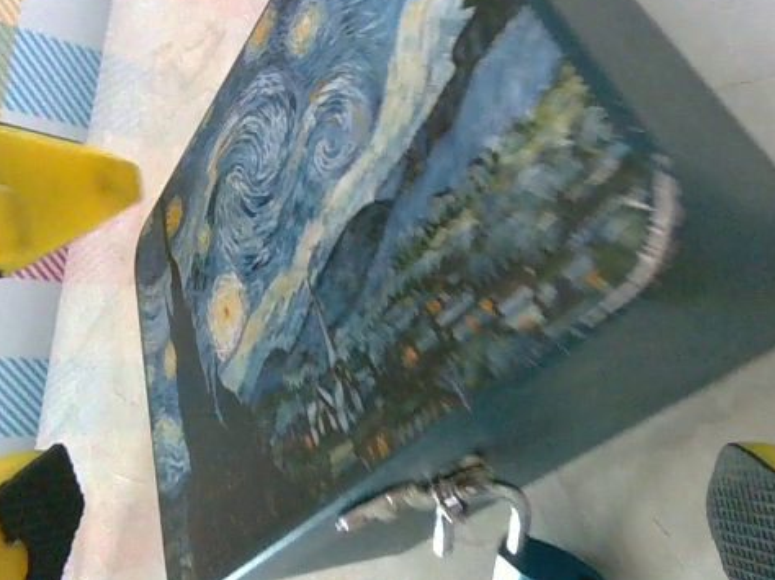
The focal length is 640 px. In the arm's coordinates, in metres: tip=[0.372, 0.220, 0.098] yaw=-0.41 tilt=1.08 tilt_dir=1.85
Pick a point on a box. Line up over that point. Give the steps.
Box: at (404, 206)
Where the gripper would land: (683, 458)
Gap right in the picture ≈ -0.009 m
Gap up in the picture ≈ 0.047 m
Picture right, in the arm's axes = (cos(yaw), sin(yaw)) = (cos(-0.41), sin(-0.41)) = (0.917, -0.399)
Picture up, in the arm's axes = (-sin(yaw), cos(yaw)) = (0.399, 0.917)
Move = gap right · picture right + gap up · picture up = -0.009 · (0.917, -0.399) + 0.047 · (0.399, 0.917) = (0.011, 0.047) m
Target = tip + move = (0.372, 0.220) + (0.011, 0.047) = (0.383, 0.267) m
Distance to move = √(0.011² + 0.047²) = 0.048 m
Already lined up (within 0.02 m)? 0.048 ≥ 0.02, so no
